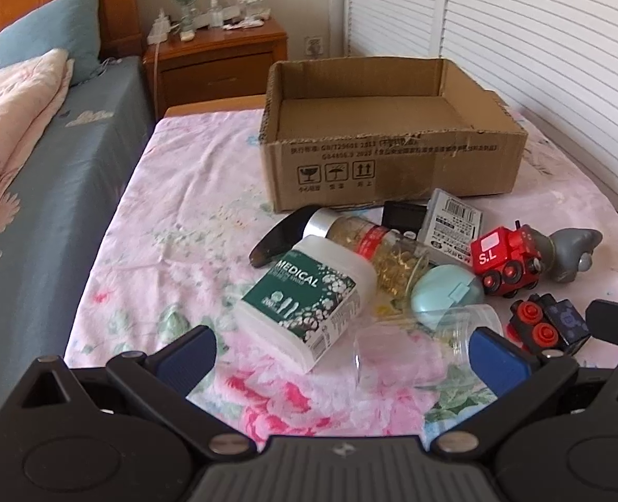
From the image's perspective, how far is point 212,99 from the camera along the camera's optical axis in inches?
47.01

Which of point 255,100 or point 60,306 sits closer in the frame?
point 60,306

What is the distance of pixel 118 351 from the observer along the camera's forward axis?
264 millimetres

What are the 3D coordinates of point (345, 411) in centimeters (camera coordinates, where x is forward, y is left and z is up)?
(22.7, -2.2, -10.0)

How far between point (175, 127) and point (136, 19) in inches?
37.05

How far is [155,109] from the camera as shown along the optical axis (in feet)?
3.792

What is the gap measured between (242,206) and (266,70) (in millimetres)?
967

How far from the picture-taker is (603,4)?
359 millimetres

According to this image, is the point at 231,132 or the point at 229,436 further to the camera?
the point at 231,132

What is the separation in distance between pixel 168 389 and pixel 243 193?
32.8cm

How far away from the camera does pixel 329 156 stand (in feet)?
1.047

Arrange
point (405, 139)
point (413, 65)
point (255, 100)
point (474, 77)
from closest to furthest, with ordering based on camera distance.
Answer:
point (405, 139) → point (413, 65) → point (255, 100) → point (474, 77)

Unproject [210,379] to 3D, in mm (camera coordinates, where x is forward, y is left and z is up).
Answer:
(245, 67, -86)

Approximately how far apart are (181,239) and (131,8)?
1188mm

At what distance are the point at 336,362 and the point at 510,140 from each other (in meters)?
0.251

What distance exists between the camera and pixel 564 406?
0.076 meters

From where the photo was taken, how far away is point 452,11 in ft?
2.398

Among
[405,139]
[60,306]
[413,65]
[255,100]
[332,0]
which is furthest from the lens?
[332,0]

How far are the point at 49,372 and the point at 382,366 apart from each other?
210mm

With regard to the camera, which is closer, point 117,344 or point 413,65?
point 117,344

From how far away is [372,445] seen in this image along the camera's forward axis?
5.9 centimetres

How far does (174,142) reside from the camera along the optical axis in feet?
1.561

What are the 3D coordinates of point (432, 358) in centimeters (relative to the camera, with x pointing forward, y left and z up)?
(24.7, -8.3, -7.4)
